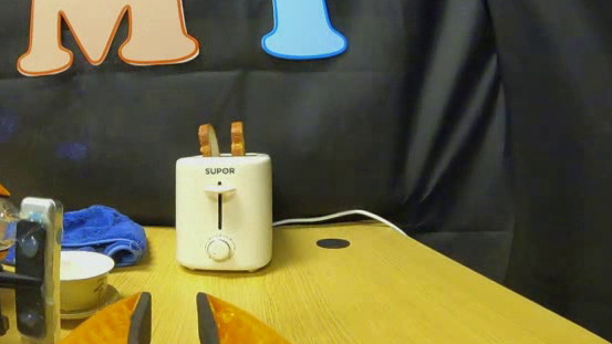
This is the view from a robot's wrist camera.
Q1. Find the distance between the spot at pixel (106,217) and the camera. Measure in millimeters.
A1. 496

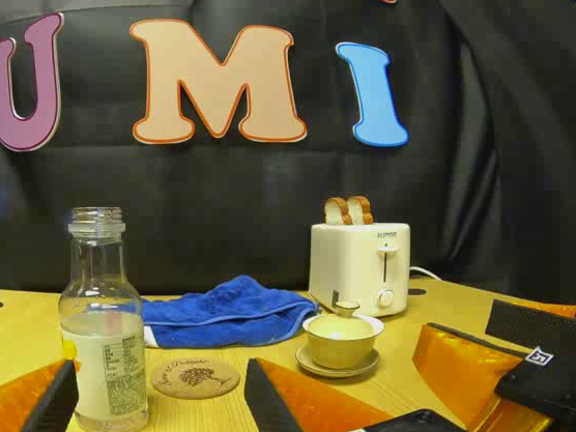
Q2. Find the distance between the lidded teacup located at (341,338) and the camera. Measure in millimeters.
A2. 322

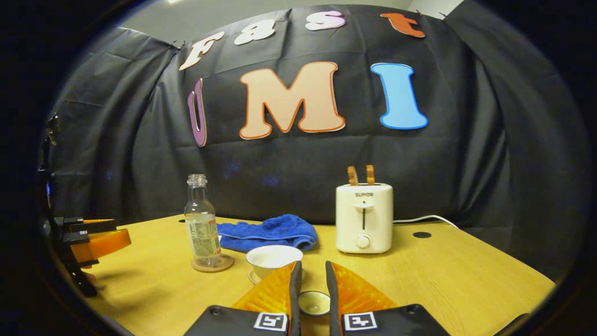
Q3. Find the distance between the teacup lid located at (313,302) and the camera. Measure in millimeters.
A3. 99

